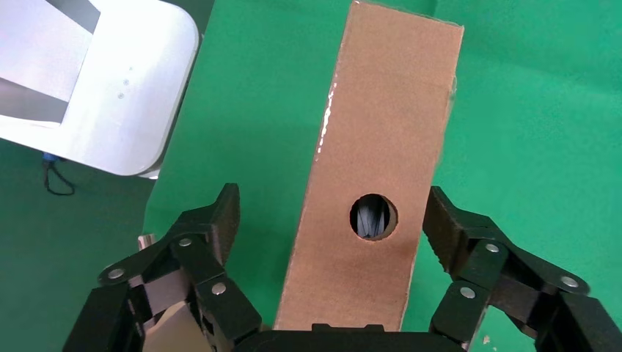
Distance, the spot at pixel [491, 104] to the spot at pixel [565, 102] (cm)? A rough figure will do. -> 8 cm
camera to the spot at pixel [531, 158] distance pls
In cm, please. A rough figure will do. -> 35 cm
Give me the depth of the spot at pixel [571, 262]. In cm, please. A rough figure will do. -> 34 cm
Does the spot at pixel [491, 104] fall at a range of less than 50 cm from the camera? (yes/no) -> Yes
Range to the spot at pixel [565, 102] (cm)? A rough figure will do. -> 35 cm
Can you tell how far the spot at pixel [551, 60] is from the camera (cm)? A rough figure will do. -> 36 cm
